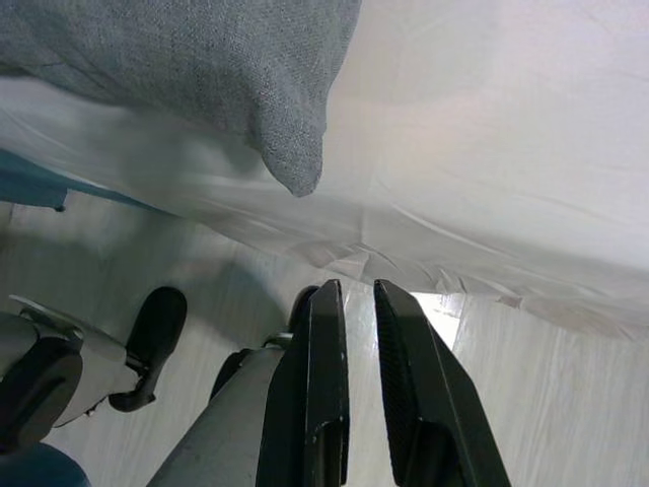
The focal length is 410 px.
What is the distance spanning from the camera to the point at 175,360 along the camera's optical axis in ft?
2.16

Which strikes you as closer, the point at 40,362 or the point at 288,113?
the point at 288,113

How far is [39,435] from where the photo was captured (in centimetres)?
32.6

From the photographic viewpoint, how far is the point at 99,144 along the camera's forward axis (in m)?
0.25

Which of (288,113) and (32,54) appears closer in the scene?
(288,113)

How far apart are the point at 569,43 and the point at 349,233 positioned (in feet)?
0.53

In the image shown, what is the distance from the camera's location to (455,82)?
0.708 ft

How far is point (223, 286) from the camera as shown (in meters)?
0.66

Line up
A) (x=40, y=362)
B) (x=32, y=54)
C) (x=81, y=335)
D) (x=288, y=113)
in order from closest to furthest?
(x=288, y=113)
(x=32, y=54)
(x=40, y=362)
(x=81, y=335)

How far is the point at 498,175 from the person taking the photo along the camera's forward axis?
221 mm

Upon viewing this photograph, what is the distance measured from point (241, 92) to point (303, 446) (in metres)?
0.11

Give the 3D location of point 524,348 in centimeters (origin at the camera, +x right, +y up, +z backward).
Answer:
(33.9, -19.1, -68.7)

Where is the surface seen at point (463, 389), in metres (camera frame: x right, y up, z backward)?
(0.025, -0.027, -0.072)

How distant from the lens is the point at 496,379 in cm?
68.0

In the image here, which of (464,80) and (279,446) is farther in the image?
(464,80)

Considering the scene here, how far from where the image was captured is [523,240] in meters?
0.23

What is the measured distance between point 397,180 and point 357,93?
0.05m

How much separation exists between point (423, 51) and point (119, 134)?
0.18 metres

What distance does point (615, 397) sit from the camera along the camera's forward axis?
690 mm

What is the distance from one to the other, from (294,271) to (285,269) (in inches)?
0.60

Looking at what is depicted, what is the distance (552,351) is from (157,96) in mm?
745

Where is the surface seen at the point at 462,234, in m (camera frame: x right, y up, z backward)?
(0.081, 0.001, -0.238)

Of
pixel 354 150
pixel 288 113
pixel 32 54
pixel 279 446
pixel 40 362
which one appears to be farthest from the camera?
pixel 40 362
